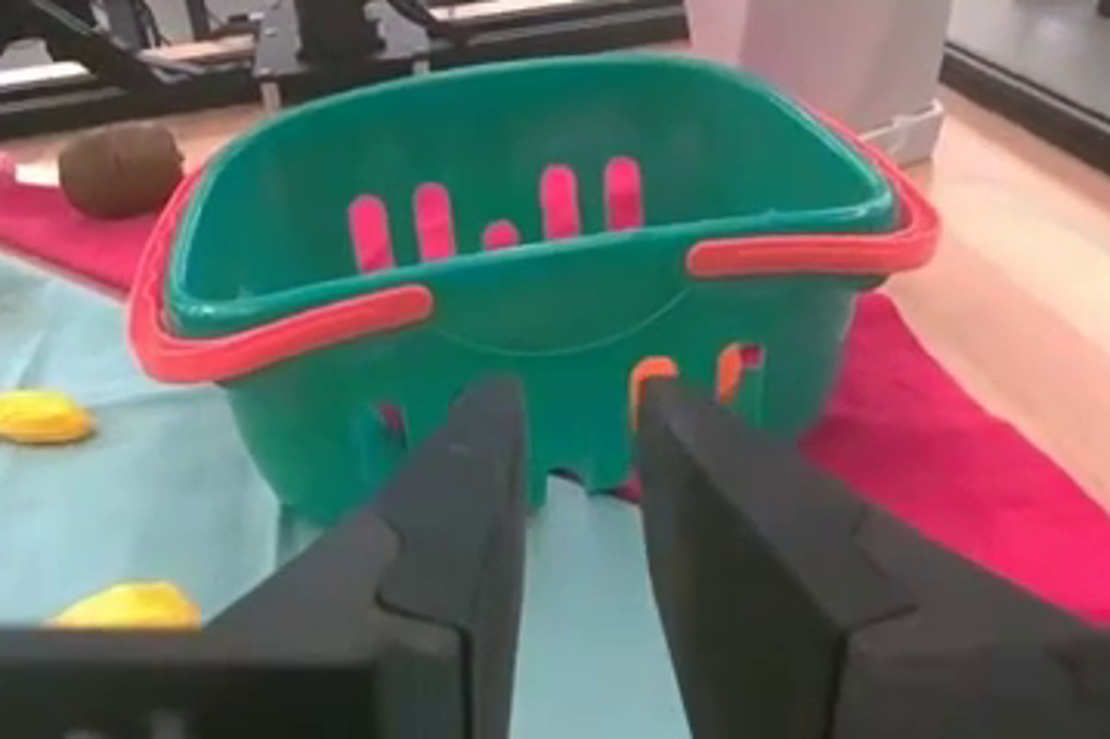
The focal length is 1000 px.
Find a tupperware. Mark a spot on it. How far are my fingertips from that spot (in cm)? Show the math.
Where the fingertips would meet: at (594, 422), depth ≈ 10.9 cm
Tupperware: at (530, 286), depth ≈ 26.4 cm
Forward = object depth − fingertip depth = 26.4 − 10.9 = 15.5 cm
Right of the fingertips ≈ -0.2 cm
Down from the fingertips ≈ -1.0 cm
Total distance = √(forward² + right² + down²) = √(15.5² + (-0.2)² + (-1.0)²) = 15.5 cm
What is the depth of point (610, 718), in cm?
25.2
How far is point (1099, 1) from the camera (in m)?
3.064
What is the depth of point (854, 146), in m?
0.322
